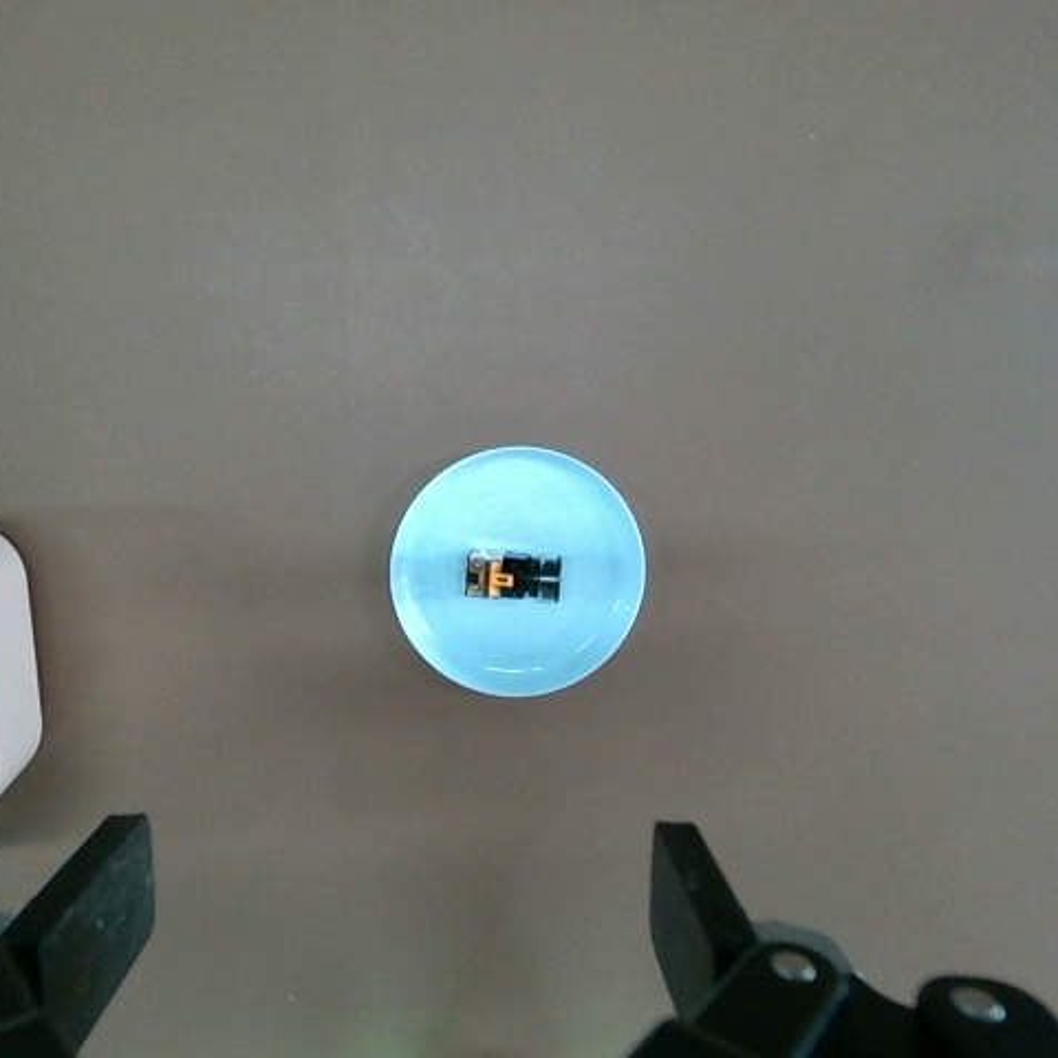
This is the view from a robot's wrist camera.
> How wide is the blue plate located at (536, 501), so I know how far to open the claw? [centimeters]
18.4 cm
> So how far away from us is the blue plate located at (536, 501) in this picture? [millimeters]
627 mm
